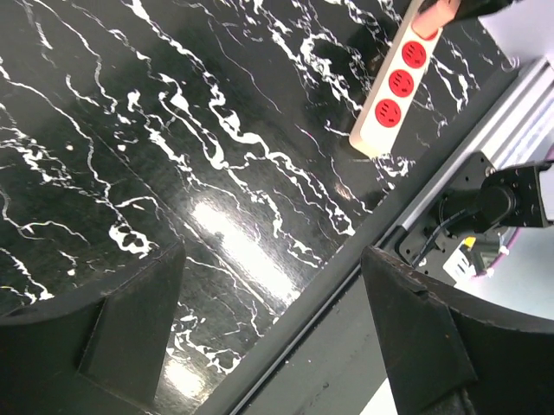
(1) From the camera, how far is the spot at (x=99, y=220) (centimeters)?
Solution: 34.4 centimeters
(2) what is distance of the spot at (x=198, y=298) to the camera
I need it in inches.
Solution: 14.5 inches
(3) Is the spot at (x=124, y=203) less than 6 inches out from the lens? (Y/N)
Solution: N
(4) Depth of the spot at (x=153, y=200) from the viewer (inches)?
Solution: 14.2 inches
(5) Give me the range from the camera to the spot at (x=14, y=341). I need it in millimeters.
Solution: 53 millimeters
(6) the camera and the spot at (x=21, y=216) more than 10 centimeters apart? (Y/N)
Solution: Y
